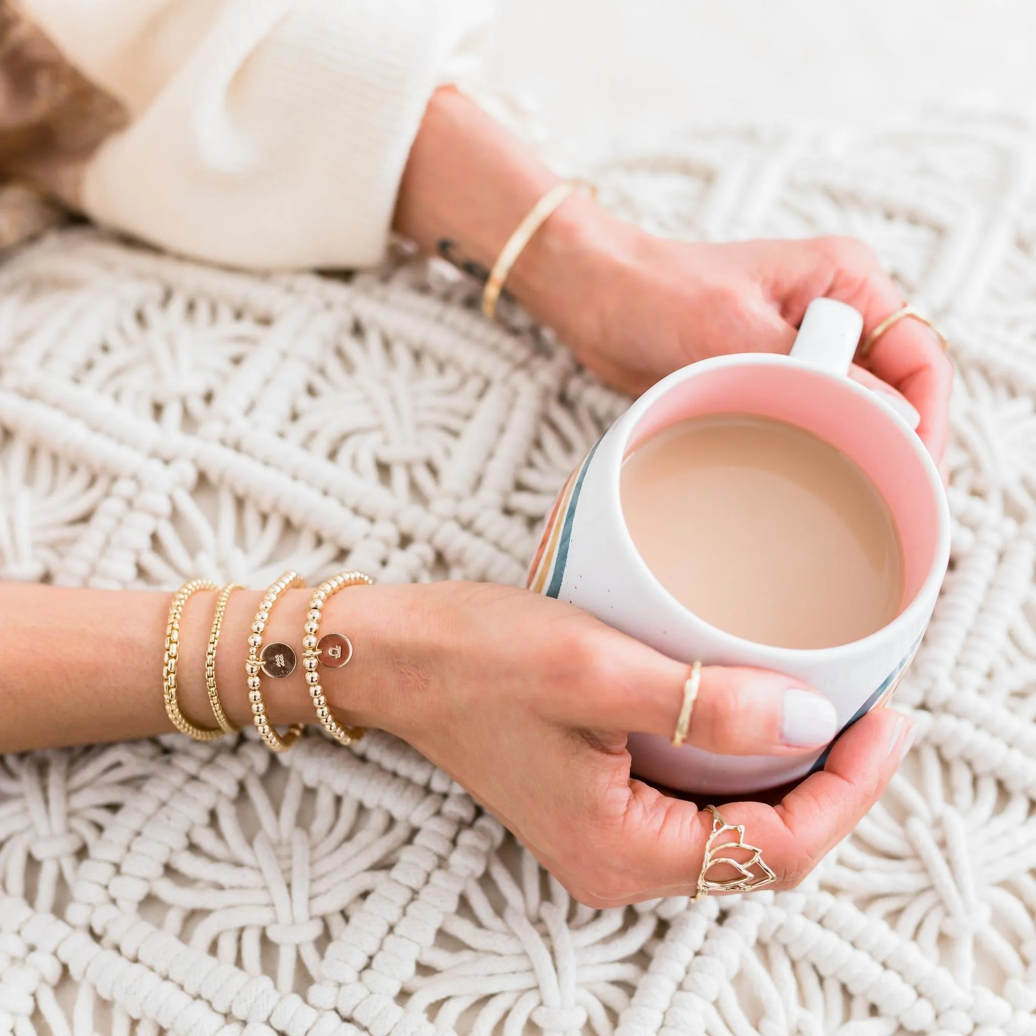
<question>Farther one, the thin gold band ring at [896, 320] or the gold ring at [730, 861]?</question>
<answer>thin gold band ring</answer>
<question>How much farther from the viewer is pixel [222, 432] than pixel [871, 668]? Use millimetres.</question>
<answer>120</answer>
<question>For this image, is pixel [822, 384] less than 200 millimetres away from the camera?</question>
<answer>No.</answer>
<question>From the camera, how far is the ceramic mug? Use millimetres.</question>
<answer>347</answer>
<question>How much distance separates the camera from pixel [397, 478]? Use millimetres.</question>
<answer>468</answer>
